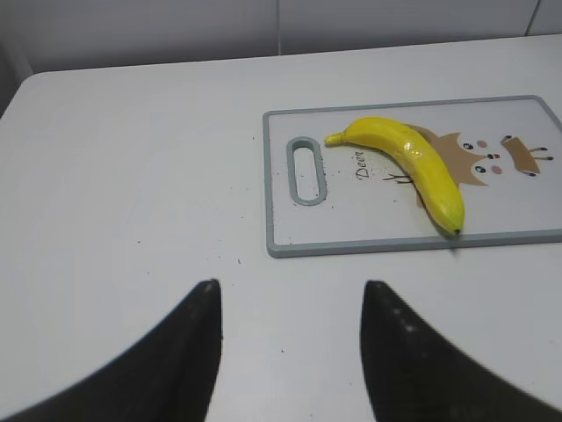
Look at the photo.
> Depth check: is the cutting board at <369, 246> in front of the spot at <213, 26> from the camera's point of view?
yes
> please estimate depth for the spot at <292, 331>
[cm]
Depth: 35.8 cm.
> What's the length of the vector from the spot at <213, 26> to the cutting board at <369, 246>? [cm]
About 43.6 cm apart.
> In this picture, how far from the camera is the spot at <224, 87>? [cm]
About 60.1 cm from the camera.
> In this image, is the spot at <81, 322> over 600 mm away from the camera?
no
